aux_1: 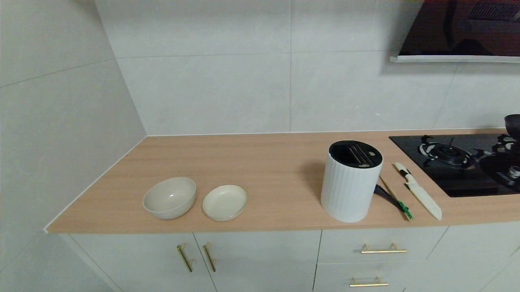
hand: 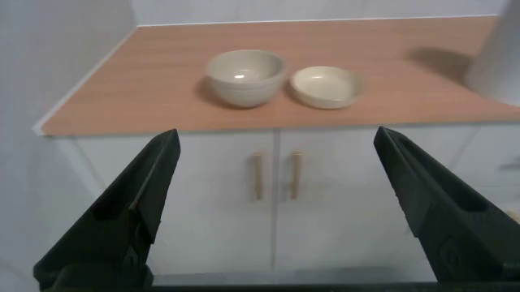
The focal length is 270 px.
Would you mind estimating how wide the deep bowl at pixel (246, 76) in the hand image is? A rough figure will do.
Around 130 mm across.
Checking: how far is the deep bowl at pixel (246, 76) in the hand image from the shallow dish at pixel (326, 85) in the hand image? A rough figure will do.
165 mm or so.
